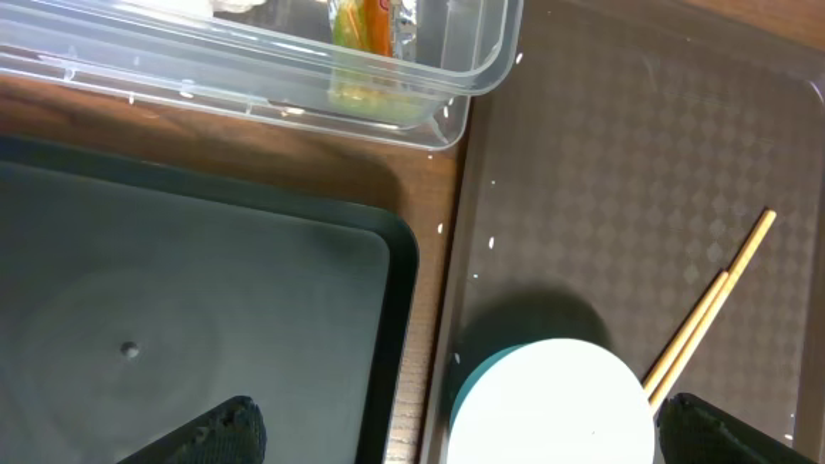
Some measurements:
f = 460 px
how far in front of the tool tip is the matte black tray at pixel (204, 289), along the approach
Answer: It's 0.140 m.
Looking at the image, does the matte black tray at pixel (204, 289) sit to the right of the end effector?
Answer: No.
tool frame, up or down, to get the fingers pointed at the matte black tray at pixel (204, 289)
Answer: Shift down.
